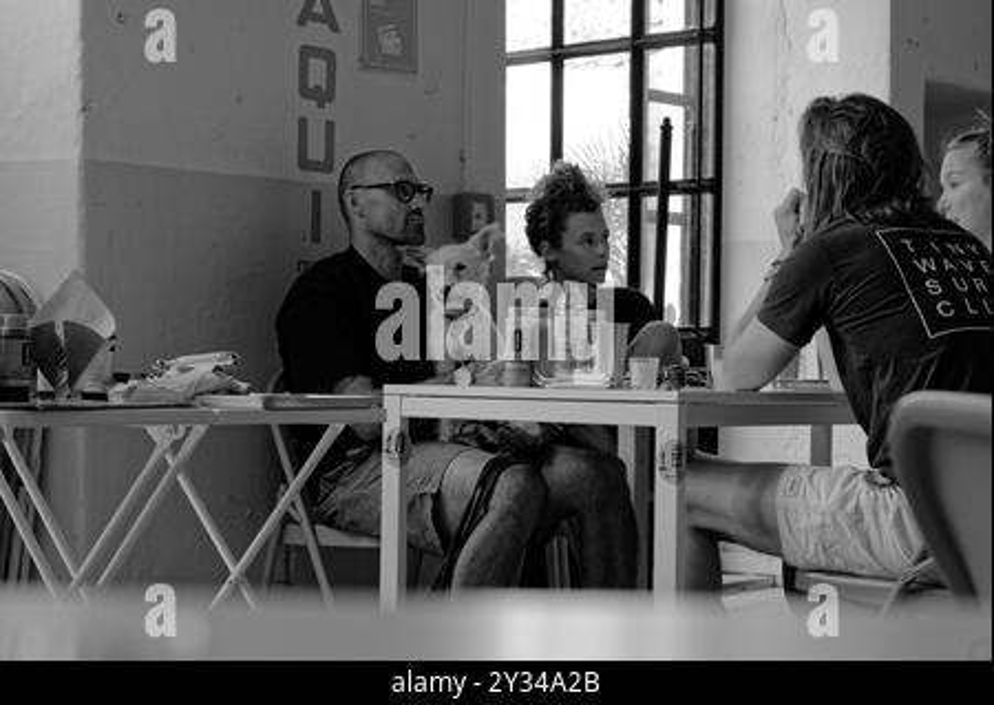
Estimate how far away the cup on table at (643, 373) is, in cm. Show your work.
Edges: (643, 357), (643, 389)
Actual span ≈ 6.3 cm
Apparent span = 389 − 357 = 32 px
Focal length ≈ 1690 px
Distance from the camera = focal length × actual span ÷ apparent span = 1690 × 6.3 ÷ 32 = 332.7 cm
